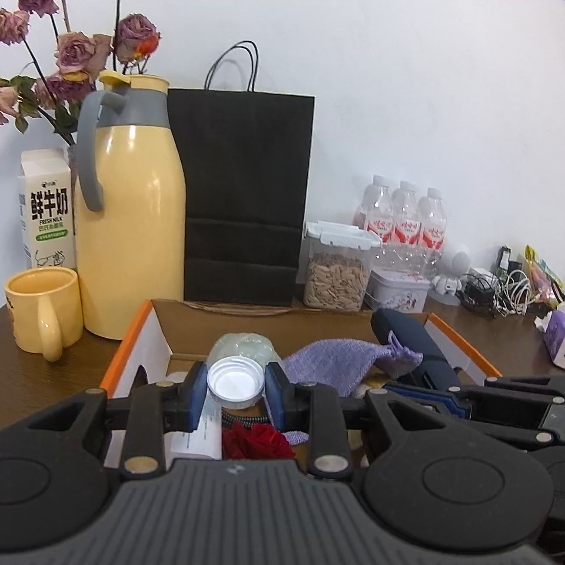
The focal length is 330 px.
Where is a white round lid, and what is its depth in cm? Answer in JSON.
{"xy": [233, 384], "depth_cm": 14.0}
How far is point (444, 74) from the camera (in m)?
0.468
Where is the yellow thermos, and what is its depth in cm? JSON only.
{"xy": [131, 217], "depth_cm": 32.8}
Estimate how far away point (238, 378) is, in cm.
14.1
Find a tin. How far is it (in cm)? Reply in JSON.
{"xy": [398, 288], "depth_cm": 49.5}
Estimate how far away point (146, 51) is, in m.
0.283
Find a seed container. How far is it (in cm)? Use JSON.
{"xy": [337, 273], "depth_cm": 48.5}
